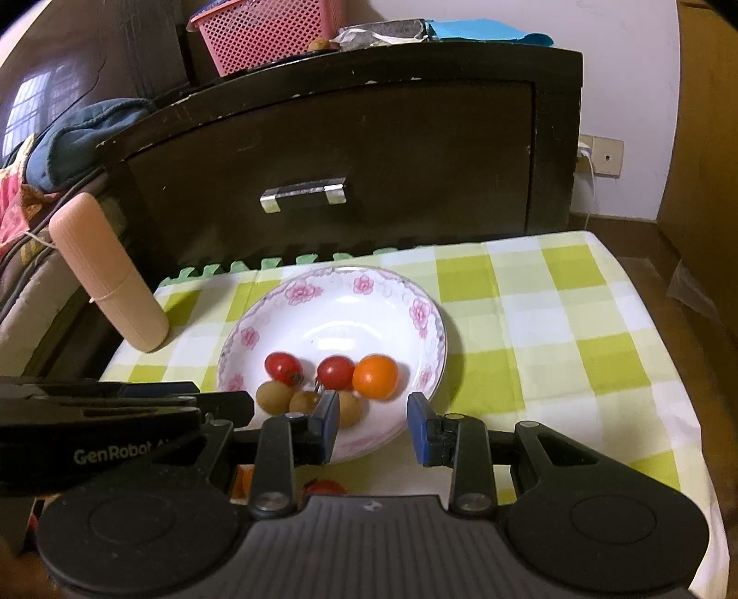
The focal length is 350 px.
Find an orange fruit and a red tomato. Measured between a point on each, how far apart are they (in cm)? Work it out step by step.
Orange fruit: at (377, 373), depth ~ 23.1 cm
Red tomato: at (282, 367), depth ~ 25.2 cm
Gap across the image ~ 7.1 cm
Depth gap = 25.2 - 23.1 = 2.1 cm
Total distance = sqrt(gap across the image**2 + depth gap**2) = sqrt(7.1**2 + 2.1**2) = 7.4 cm
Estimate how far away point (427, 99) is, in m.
0.246
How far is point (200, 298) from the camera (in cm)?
37.5
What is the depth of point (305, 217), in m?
0.352
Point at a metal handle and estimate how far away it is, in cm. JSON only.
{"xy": [326, 192], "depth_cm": 30.9}
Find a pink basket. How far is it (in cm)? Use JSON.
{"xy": [252, 38], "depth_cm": 37.2}
